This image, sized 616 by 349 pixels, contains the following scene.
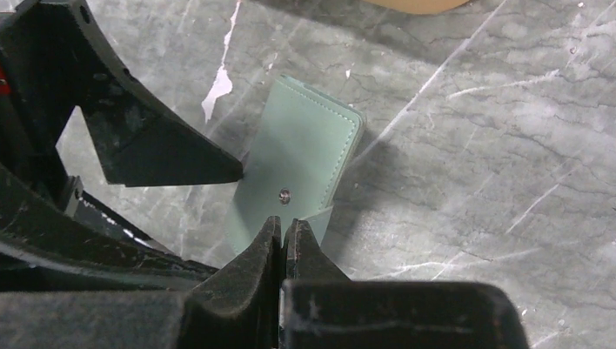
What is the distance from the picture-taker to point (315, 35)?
0.213m

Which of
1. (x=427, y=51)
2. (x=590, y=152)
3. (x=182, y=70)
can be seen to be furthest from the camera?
(x=182, y=70)

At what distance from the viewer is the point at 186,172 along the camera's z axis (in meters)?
0.216

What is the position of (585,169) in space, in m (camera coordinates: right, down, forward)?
(0.122, -0.002, 0.165)

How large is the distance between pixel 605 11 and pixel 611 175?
0.068 metres

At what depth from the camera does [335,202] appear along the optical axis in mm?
218

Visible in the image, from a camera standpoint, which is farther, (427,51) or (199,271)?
(427,51)

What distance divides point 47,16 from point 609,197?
0.252 m

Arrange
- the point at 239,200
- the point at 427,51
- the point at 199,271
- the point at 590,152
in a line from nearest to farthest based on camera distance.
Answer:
the point at 199,271 < the point at 590,152 < the point at 427,51 < the point at 239,200

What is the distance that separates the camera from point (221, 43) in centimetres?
24.2

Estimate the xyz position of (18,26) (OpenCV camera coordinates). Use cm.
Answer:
(-10.8, -5.5, 13.9)

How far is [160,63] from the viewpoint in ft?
0.871

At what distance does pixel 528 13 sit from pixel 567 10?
0.015m

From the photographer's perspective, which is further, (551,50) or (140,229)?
(140,229)

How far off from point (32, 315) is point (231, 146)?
218mm

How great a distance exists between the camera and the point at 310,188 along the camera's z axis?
175 millimetres

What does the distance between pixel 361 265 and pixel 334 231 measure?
2.5cm

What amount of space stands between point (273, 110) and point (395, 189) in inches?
3.06

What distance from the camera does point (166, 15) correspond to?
25.9cm

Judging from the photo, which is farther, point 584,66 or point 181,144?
point 181,144

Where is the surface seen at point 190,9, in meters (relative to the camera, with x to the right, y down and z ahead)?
(-0.078, -0.109, 0.249)

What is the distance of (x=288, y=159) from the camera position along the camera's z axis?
187 mm

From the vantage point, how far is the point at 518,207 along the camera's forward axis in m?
0.178
